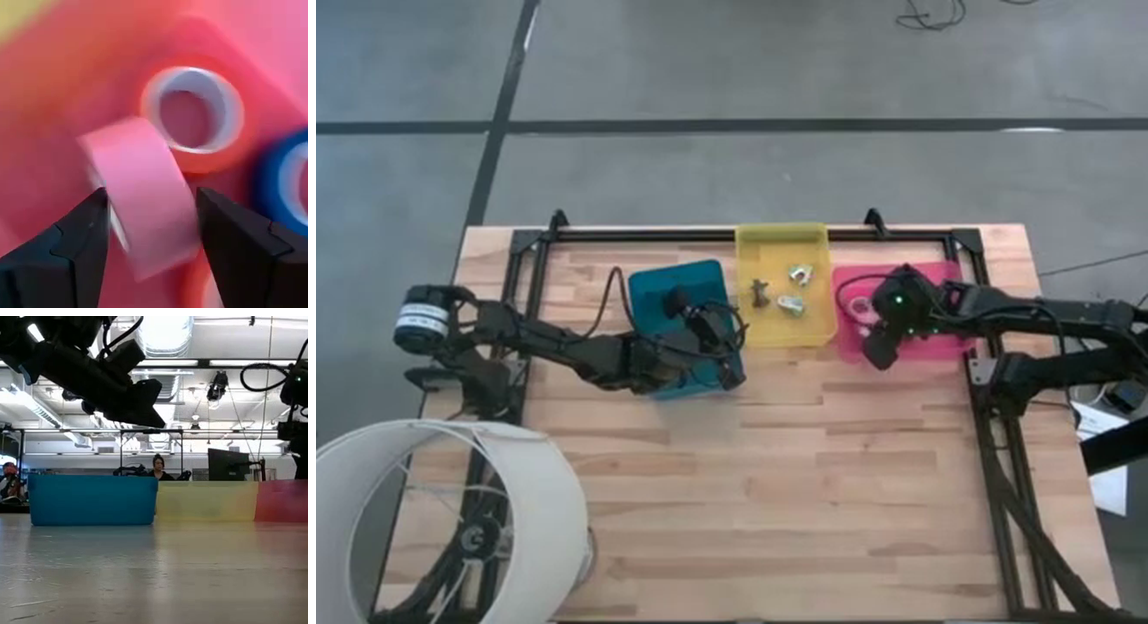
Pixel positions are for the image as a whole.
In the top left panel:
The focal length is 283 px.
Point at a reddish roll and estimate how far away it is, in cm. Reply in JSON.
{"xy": [194, 107], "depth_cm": 15.9}
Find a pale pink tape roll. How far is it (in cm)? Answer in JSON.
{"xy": [143, 203], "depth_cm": 10.3}
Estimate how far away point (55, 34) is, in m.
0.16
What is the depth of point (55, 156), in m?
0.15
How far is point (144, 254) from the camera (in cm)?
10.3
